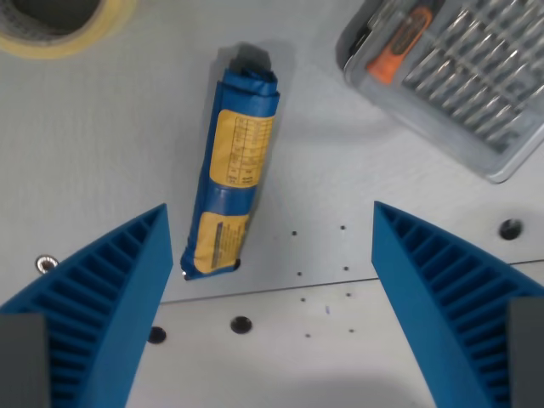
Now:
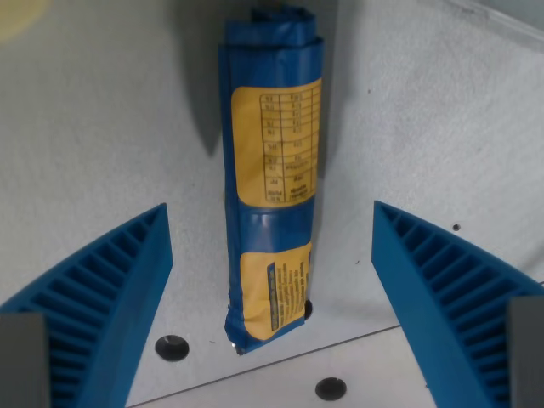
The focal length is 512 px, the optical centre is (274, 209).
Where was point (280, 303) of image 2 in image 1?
[220, 250]
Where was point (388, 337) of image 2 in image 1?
[287, 294]
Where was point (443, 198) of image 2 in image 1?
[338, 207]
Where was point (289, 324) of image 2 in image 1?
[223, 267]
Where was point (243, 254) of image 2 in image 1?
[204, 212]
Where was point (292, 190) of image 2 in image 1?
[243, 178]
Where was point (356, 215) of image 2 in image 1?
[281, 206]
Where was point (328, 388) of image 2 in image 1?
[239, 324]
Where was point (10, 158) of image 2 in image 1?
[66, 118]
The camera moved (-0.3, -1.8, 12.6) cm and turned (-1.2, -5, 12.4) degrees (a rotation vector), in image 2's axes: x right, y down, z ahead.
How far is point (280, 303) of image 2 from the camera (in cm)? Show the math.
Same point in image 1: (220, 250)
Lens distortion: small
With the camera's turn undone = (220, 250) rotated by (1.2, 5, -12.4) degrees = (273, 245)
Parallax in y = 245 - 303 = -58 px
Pixels from centre = 245 - 209 = 36 px
Depth = (focal length · move down - pixels from centre · move ahead) / parallax = (512 · (-1.8) - 36 · 12.6) / (-58) = (-921.6 - 453.6) / (-58) = -1375.2 / (-58) = 23.7 cm
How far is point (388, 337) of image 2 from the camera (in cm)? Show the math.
Same point in image 1: (287, 294)
Lens distortion: small
With the camera's turn undone = (287, 294) rotated by (1.2, 5, -12.4) degrees = (348, 274)
Parallax in y = 274 - 337 = -63 px
Pixels from centre = 274 - 209 = 65 px
Depth = (focal length · move down - pixels from centre · move ahead) / parallax = (512 · (-1.8) - 65 · 12.6) / (-63) = (-921.6 - 819) / (-63) = -1740.6 / (-63) = 27.6 cm
